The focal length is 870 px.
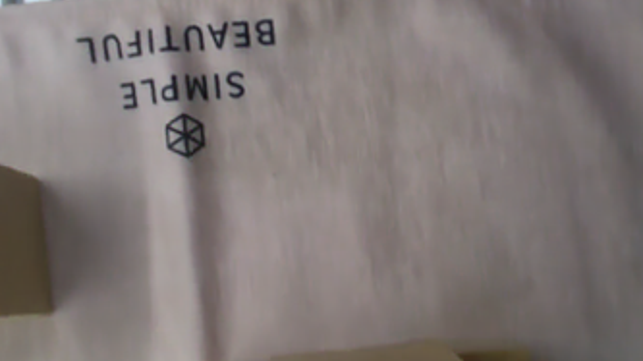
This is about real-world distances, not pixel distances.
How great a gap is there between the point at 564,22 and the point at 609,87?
35 mm

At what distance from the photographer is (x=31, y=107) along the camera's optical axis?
0.381 m

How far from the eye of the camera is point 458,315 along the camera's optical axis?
0.364 metres

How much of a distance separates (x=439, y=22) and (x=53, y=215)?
0.602 ft

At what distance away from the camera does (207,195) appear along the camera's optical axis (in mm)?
374

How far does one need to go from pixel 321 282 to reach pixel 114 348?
0.090 metres

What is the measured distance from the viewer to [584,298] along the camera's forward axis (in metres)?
0.362

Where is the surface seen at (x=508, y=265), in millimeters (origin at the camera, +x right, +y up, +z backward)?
(80, -36, -365)

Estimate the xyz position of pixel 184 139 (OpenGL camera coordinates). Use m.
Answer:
(-0.058, 0.017, -0.375)

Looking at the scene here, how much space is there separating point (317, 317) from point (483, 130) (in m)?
0.107

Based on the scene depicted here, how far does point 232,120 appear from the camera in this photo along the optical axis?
0.378 metres

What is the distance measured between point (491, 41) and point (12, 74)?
0.671 ft

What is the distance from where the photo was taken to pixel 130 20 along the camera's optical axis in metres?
0.378

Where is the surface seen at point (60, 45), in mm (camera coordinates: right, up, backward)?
(-110, 57, -381)

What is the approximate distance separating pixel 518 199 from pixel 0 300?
20.7 centimetres

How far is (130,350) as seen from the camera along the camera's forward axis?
36.8 centimetres

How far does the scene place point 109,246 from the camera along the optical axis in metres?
0.374

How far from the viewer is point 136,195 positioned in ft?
1.230
